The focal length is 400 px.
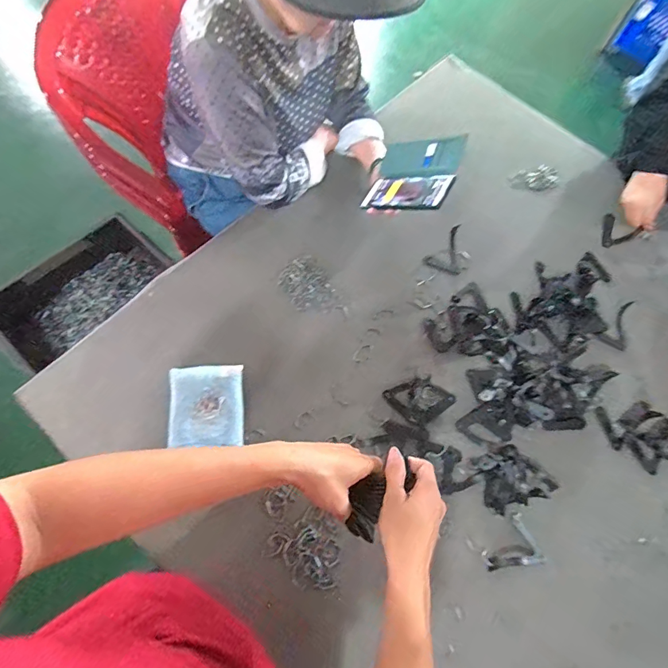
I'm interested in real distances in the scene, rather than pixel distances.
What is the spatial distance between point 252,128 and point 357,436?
0.552 metres

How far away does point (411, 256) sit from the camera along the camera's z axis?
2.740ft

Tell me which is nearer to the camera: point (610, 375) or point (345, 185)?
point (610, 375)

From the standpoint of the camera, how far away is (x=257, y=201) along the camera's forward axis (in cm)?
81.2

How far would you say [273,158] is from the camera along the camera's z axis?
0.744m

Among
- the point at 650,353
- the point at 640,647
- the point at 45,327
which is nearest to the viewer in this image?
the point at 640,647

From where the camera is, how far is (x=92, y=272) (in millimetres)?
932

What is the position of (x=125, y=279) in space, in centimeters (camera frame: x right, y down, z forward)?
(-46.7, -12.3, 90.5)

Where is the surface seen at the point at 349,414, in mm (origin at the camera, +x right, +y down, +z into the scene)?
(27, 138, 698)

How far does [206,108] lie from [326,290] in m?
0.377

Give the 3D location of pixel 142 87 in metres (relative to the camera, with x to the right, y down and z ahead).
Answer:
(-0.492, -0.631, 1.036)

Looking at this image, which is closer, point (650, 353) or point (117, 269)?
point (650, 353)

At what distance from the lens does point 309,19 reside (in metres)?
0.635

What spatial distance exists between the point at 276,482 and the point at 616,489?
0.630 m

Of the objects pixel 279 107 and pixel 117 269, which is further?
pixel 117 269

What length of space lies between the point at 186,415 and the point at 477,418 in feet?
1.603

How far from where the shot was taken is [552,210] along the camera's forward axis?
891 millimetres

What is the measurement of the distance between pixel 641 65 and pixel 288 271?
97.78 inches

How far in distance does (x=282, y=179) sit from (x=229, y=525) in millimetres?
619

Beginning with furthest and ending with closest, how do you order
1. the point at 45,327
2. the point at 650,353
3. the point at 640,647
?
the point at 45,327
the point at 650,353
the point at 640,647

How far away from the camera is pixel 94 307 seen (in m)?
0.866

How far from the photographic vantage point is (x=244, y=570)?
0.613 metres

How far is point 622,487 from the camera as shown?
2.235 feet
